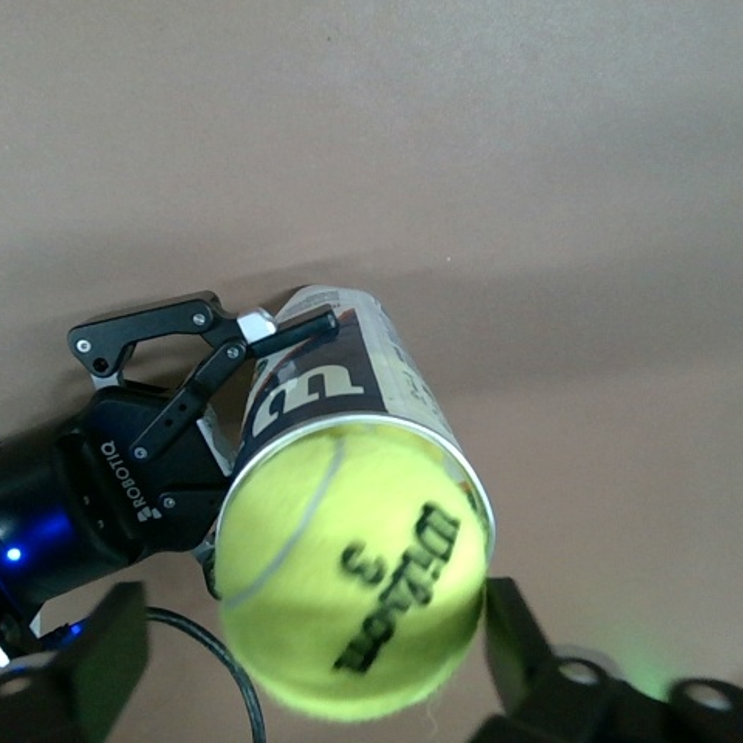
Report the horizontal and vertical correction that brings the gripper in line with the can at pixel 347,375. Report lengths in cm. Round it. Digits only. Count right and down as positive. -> [1, -6]
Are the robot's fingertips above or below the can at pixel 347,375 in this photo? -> below
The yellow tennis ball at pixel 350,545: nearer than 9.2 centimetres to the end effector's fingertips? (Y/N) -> Y
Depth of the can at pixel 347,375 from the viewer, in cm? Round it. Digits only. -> 18
